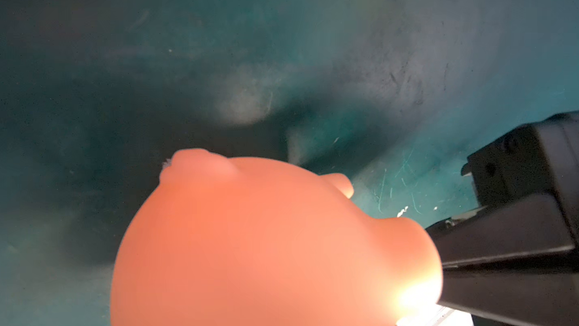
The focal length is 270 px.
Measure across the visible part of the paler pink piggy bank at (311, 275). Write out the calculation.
Physical span: about 11.0 cm
Endpoints: (113, 275), (441, 275)
Apparent span = 441 - 113 = 328 px
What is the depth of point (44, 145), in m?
0.110
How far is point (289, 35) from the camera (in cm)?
13.3
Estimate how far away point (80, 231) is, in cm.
12.7
